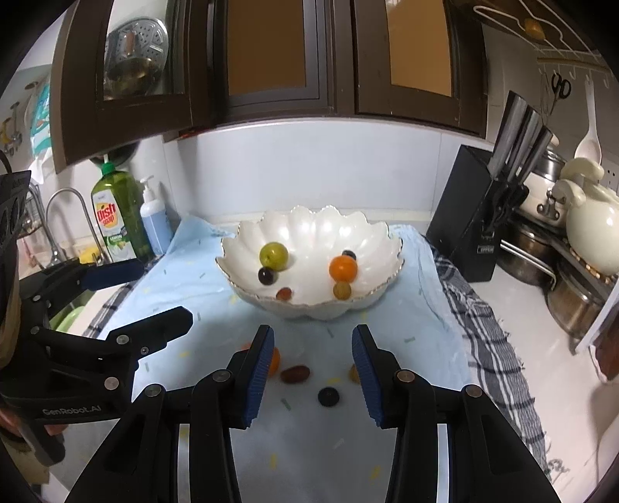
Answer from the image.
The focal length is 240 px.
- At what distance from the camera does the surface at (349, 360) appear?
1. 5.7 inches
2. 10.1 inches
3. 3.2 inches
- 2. 10.1 inches
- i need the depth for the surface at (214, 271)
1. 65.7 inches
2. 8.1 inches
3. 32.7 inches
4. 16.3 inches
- 4. 16.3 inches
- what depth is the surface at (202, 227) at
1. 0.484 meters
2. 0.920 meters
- 1. 0.484 meters
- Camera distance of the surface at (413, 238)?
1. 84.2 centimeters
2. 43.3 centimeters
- 2. 43.3 centimeters
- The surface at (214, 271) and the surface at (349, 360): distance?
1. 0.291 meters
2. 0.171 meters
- 1. 0.291 meters
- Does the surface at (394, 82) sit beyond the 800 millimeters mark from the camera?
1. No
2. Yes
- 1. No
